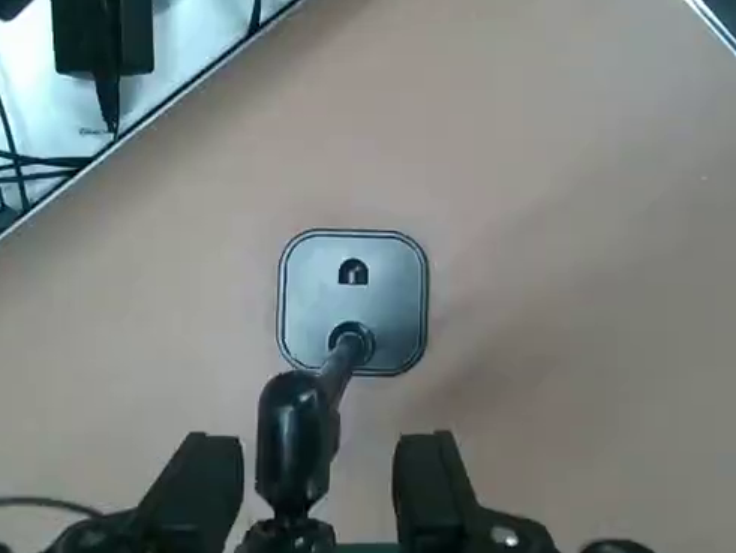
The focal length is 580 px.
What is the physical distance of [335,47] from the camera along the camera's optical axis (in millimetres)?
517

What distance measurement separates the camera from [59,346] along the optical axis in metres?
0.503

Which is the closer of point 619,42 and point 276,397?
point 276,397

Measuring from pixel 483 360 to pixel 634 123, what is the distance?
24.4cm

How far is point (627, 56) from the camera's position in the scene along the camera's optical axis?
0.508 meters

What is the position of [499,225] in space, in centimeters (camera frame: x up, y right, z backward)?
(4.4, 11.3, -50.1)

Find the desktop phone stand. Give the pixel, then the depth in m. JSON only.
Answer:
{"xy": [351, 300], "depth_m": 0.481}

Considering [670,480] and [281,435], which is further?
[670,480]

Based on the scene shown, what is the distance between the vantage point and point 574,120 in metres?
0.506

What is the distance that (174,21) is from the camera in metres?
0.526

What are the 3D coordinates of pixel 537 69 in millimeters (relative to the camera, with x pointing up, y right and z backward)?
(182, 149, -510)

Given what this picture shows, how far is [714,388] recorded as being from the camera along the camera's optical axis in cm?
48.6

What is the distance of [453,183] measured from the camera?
19.87 inches

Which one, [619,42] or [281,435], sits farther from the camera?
[619,42]

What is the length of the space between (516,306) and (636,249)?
114 millimetres

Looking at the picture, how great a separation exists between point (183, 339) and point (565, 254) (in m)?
0.337

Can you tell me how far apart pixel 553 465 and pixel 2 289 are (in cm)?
50.4

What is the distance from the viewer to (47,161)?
0.516 metres
